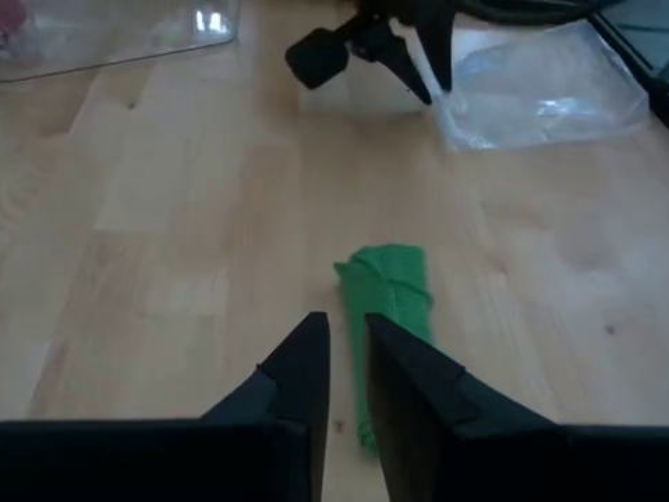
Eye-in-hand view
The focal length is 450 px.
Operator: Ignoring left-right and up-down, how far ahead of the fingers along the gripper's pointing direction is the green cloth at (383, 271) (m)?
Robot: approximately 0.108 meters
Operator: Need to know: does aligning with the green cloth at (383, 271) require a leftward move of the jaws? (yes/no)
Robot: no
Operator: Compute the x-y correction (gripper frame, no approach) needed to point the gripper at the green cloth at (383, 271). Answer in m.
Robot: right 0.029 meters, then down 0.030 meters
